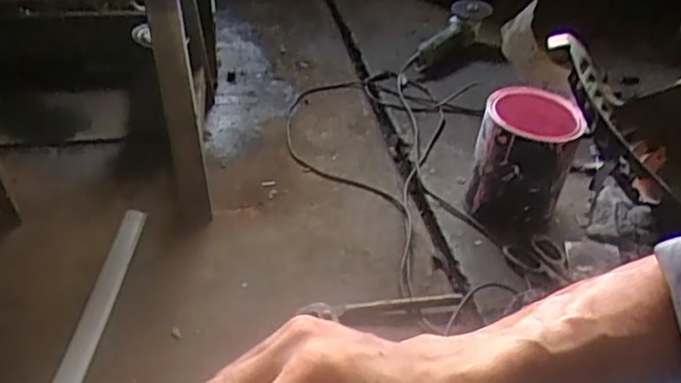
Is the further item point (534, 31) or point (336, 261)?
point (534, 31)

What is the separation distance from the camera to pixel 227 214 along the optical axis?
1130 mm

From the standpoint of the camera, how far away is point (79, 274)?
105.7cm

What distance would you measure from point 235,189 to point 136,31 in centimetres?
33.5

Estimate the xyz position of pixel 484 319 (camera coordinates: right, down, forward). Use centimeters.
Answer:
(21.5, 19.1, 99.1)

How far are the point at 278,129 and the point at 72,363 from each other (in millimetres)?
582

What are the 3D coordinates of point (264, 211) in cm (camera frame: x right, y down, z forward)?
(-12.9, 3.4, 112.3)

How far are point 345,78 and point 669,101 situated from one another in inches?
27.59

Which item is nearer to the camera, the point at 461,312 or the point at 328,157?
the point at 461,312

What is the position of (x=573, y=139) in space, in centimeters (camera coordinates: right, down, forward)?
(35.9, -8.0, 102.4)

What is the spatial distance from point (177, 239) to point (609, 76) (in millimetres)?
1002

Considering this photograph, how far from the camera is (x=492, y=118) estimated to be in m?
1.04

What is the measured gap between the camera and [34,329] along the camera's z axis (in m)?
1.02

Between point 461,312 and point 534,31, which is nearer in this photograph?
point 461,312

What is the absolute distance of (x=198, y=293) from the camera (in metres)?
0.98

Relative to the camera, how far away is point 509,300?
100.5cm

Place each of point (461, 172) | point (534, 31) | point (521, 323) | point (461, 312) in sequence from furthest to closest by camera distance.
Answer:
1. point (534, 31)
2. point (461, 172)
3. point (461, 312)
4. point (521, 323)

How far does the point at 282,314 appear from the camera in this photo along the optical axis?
3.204 ft

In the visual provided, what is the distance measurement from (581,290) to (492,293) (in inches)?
24.36

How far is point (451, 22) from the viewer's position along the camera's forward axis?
1.56 metres

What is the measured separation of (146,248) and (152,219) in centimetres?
6.2

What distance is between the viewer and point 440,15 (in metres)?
1.89

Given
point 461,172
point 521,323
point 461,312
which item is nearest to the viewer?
point 521,323
